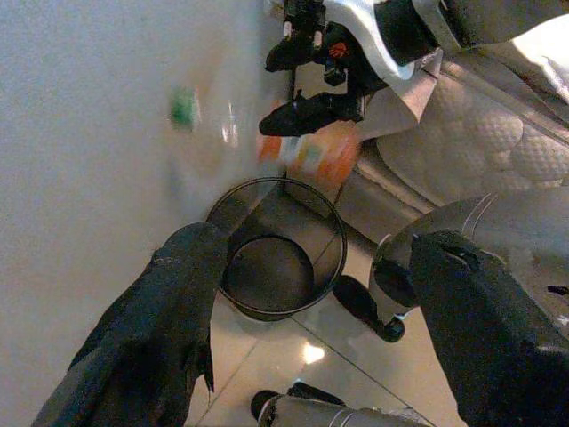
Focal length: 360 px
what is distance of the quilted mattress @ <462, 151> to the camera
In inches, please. 20 inches
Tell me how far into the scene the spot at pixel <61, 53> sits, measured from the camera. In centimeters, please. 25 centimeters
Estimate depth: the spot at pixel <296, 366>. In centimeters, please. 77 centimeters
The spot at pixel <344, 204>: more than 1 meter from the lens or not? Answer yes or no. No
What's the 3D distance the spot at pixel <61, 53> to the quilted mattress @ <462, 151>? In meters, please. 0.49 meters
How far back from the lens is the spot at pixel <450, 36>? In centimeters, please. 21 centimeters
